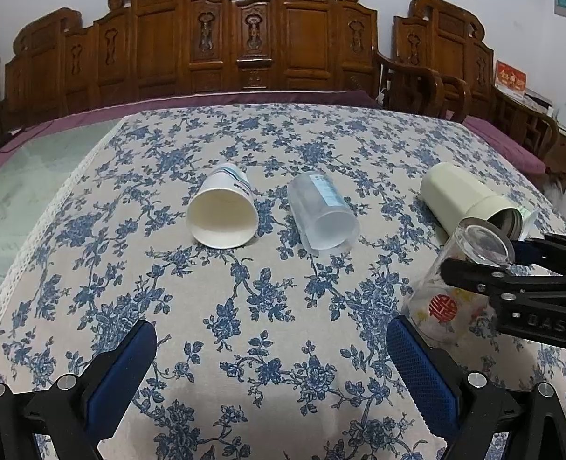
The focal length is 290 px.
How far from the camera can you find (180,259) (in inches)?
10.82

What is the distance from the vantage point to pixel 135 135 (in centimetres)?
51.3

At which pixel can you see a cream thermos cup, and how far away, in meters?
(471, 199), 0.261 meters

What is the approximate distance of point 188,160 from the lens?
1.417 ft

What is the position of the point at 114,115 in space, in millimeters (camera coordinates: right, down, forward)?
(-692, -482, 977)

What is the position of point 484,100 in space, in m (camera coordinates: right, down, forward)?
(1.185, -0.765, 1.246)

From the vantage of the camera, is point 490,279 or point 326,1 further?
point 326,1

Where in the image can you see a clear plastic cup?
(321, 214)

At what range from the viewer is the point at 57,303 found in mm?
216

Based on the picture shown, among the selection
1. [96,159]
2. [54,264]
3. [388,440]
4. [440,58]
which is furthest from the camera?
[440,58]

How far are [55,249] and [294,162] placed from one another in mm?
360

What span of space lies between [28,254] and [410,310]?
1.452ft

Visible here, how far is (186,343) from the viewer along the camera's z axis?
0.208m

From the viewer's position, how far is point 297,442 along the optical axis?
155 mm

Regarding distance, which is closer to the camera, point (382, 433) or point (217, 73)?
point (382, 433)

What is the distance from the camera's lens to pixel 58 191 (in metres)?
0.366

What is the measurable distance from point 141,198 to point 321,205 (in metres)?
0.245

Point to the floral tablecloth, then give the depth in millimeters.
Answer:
(273, 304), 242 millimeters

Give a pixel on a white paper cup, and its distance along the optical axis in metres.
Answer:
(222, 214), 0.271 metres

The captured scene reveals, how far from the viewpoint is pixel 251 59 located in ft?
3.719

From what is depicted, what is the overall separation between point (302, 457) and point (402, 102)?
1.125 metres
